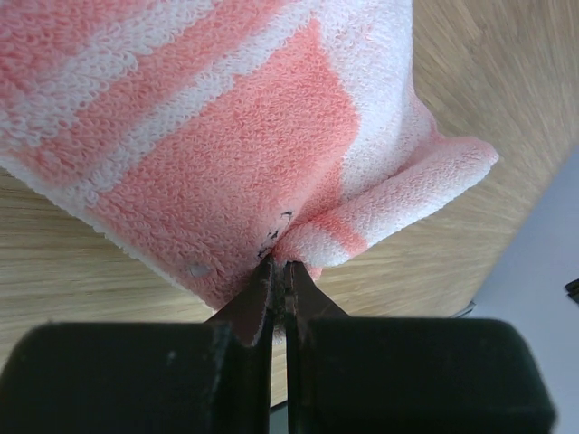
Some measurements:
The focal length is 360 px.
Question: Distance from camera: which is greater, pixel 381,277 or pixel 139,185?
Answer: Pixel 381,277

Question: How far do you reckon pixel 381,277 is from pixel 450,230? Measure in inches.
Answer: 4.4 inches

Question: If I'm looking through this camera, how far away is pixel 450,230? Measure in inches.
Answer: 13.5 inches

Question: Depth reading at pixel 242,171? Measure in inches.
Answer: 4.3 inches

Question: Tell me the distance from the camera to pixel 365,143. Measure in inches.
Answer: 5.6 inches

